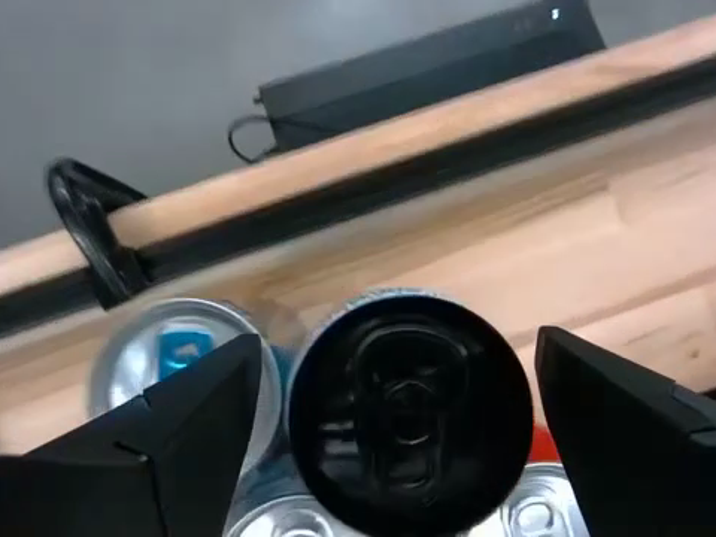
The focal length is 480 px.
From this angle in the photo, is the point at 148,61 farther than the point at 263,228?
Yes

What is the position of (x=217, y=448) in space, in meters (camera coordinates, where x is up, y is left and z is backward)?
(-0.030, 0.024, -0.080)

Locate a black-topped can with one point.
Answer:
(409, 396)

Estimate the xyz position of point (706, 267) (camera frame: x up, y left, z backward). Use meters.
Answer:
(0.000, -0.187, -0.263)

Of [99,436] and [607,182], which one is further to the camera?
[607,182]

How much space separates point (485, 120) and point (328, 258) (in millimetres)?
105

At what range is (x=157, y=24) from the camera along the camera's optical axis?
3.301ft

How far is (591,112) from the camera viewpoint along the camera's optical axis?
25.2 cm

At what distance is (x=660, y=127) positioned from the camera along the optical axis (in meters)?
0.266

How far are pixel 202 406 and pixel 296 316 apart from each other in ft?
0.585

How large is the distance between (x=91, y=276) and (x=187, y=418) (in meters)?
0.173

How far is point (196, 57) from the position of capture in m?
1.010

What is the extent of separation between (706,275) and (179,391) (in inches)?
11.25

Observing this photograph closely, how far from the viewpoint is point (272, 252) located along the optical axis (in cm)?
25.2

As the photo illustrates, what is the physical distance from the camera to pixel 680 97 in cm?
26.2

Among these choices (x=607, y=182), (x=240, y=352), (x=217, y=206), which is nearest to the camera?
(x=240, y=352)

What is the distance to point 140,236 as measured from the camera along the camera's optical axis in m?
0.234

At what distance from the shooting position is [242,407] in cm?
9.1
